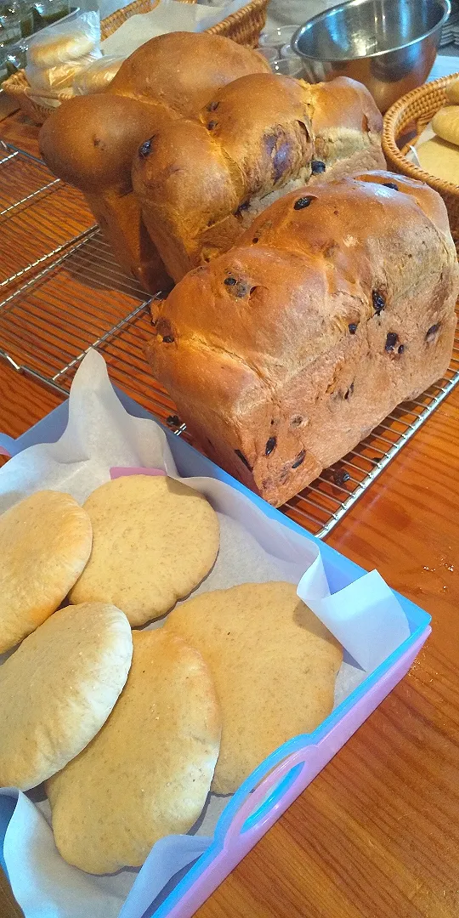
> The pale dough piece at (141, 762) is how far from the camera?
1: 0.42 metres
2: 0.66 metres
1: 0.42 metres
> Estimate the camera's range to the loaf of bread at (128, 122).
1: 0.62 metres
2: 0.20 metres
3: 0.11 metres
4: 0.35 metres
1: 0.62 metres
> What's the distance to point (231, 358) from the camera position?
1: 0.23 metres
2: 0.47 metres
2: 0.47 metres
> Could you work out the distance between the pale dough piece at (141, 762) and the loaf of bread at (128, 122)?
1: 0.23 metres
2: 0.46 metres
2: 0.46 metres
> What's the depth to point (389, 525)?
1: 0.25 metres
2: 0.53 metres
2: 0.53 metres
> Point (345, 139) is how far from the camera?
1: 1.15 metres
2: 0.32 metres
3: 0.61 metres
3: 0.61 metres
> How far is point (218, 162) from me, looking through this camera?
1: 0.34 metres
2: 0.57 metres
2: 0.57 metres
